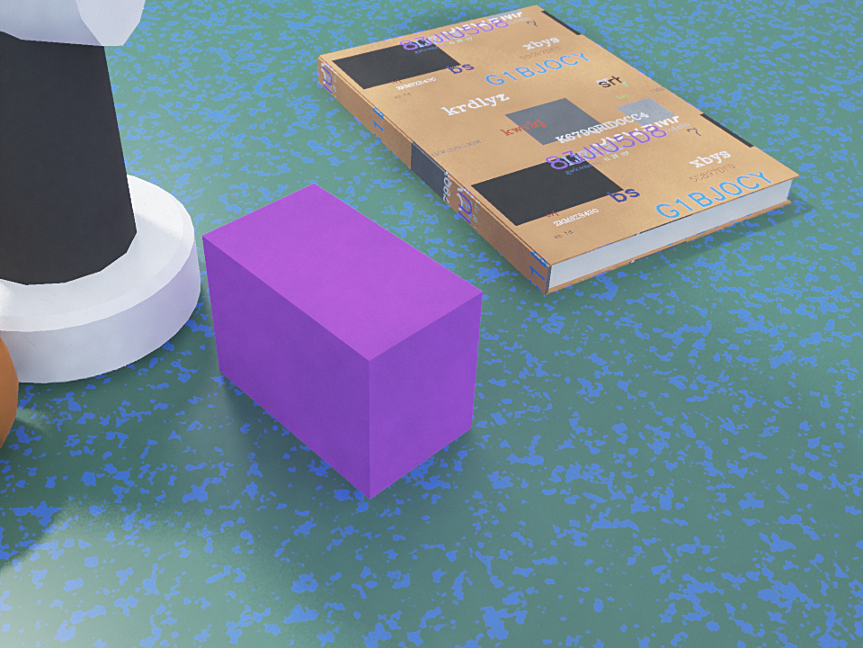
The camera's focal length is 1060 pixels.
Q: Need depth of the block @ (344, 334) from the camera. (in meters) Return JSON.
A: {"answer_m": 0.355}
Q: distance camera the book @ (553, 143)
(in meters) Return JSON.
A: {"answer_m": 0.553}
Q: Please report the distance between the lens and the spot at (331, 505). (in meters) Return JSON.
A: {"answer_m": 0.387}
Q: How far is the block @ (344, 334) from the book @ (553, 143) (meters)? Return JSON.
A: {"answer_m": 0.240}
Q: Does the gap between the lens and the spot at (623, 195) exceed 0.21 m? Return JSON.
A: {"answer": true}
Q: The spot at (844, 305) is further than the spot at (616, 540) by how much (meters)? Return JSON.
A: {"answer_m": 0.107}
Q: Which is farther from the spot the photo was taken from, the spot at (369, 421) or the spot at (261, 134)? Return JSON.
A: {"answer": "spot at (261, 134)"}
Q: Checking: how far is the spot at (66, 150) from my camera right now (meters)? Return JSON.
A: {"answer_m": 0.392}
